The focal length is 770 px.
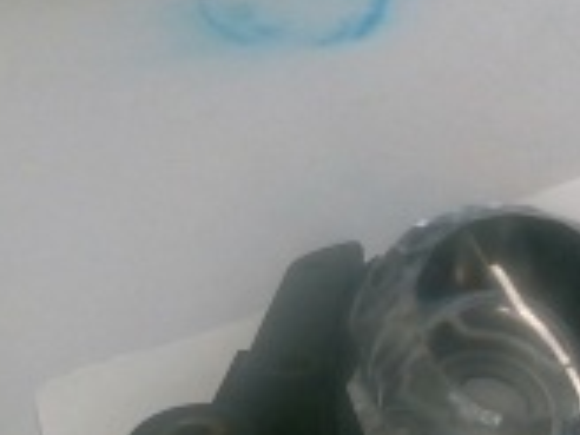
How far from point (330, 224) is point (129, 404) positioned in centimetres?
5.4

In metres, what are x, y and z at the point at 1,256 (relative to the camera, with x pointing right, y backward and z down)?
(-0.056, -0.167, 0.008)

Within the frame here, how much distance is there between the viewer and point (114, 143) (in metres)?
0.183

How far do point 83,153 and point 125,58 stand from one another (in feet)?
0.100

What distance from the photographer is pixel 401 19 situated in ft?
0.659

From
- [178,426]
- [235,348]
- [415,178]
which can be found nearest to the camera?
[178,426]

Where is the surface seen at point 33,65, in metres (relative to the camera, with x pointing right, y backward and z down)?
(-0.059, -0.199, -0.035)

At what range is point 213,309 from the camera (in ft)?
0.506

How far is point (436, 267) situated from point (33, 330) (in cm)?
9.5

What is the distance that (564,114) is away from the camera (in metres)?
0.177

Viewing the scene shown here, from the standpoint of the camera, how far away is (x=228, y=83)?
19.1 centimetres

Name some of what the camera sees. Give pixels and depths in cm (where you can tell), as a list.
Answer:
- white paper sheet (143, 397)
- stamp (503, 355): 8.2 cm

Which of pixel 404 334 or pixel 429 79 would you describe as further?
pixel 429 79

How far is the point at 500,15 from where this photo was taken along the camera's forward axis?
7.84 inches

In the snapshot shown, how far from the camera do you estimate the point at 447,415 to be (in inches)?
3.15

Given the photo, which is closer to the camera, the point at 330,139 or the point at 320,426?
the point at 320,426

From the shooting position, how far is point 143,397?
0.144 meters
